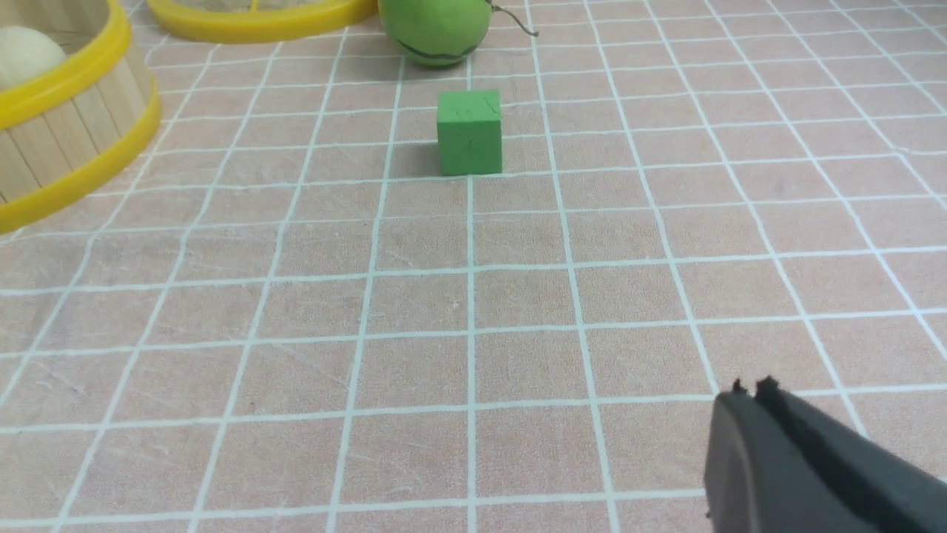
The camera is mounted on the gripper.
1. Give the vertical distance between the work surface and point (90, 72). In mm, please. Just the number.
56
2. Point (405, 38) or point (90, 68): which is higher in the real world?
point (90, 68)
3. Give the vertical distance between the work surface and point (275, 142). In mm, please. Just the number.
0
